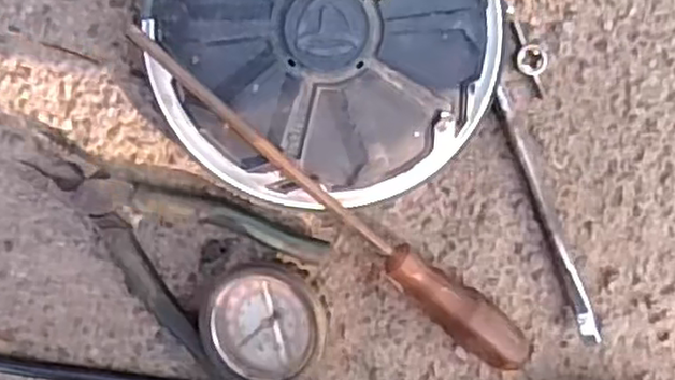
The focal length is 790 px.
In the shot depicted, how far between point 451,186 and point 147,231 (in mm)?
188

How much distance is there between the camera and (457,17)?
440 millimetres

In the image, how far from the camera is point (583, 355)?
0.506 m

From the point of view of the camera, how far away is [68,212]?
18.55 inches

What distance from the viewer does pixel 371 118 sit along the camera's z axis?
0.441 m

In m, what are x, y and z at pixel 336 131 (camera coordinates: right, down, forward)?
(-0.001, -0.033, 0.441)

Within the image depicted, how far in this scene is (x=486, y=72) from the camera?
0.453 meters

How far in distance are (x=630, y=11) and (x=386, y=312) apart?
238mm

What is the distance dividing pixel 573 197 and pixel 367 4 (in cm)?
18.0

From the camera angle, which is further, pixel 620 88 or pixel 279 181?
pixel 620 88

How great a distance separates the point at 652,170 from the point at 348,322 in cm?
20.9

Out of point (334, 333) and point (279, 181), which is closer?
point (279, 181)

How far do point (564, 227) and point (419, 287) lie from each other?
10.8 centimetres

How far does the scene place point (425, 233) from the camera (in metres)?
0.491

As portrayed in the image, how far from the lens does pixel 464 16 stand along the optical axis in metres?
0.441

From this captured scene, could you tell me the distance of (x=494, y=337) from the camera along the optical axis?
465mm

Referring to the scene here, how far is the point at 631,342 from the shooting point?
508mm

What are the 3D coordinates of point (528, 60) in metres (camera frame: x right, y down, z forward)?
(0.116, -0.079, 0.484)

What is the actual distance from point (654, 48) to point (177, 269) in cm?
32.2

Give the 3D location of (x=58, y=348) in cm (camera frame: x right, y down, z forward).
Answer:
(-17.0, 9.6, 47.8)
